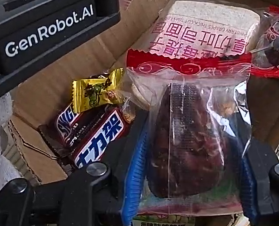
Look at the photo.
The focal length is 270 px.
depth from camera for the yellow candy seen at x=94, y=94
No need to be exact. 21 cm
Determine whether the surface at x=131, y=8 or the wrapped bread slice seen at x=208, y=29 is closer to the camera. the wrapped bread slice seen at x=208, y=29
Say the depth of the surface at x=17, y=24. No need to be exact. 6 cm
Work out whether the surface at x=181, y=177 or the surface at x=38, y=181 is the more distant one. the surface at x=38, y=181
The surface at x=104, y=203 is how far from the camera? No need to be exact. 8 cm
